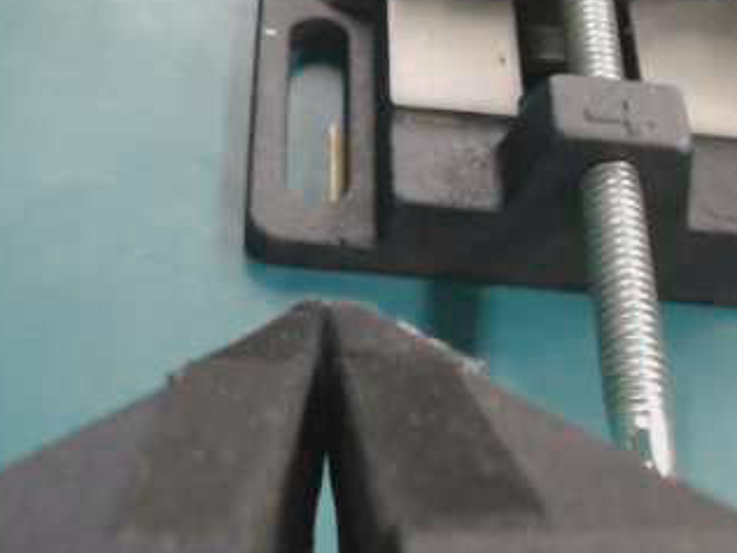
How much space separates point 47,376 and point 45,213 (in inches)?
2.01

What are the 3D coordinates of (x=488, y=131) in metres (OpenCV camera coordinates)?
(0.030, -0.036, 0.376)

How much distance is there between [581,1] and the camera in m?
0.382

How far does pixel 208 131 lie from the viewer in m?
0.398

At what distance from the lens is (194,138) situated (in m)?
0.396

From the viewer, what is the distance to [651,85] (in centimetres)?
35.4

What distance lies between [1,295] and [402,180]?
100 millimetres

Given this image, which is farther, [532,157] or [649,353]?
[532,157]

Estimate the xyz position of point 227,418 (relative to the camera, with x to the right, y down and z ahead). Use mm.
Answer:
(-10, 10, 107)

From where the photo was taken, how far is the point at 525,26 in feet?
1.368

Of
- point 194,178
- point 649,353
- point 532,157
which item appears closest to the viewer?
point 649,353

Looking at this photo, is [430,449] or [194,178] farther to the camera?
[194,178]

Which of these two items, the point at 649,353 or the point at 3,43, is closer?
the point at 649,353

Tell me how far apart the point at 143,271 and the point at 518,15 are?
13.3 centimetres

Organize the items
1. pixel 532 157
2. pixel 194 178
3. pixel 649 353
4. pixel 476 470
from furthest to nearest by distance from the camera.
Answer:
pixel 194 178, pixel 532 157, pixel 649 353, pixel 476 470

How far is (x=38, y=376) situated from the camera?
13.30 inches

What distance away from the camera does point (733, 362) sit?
374 millimetres

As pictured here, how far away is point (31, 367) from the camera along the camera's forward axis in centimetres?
33.9

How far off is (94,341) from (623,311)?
0.403ft

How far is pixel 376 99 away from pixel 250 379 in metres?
0.291

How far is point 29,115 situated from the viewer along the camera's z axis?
39.1cm

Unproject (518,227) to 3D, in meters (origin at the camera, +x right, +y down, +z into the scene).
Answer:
(0.036, -0.012, 0.363)

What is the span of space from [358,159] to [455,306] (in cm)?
4.8
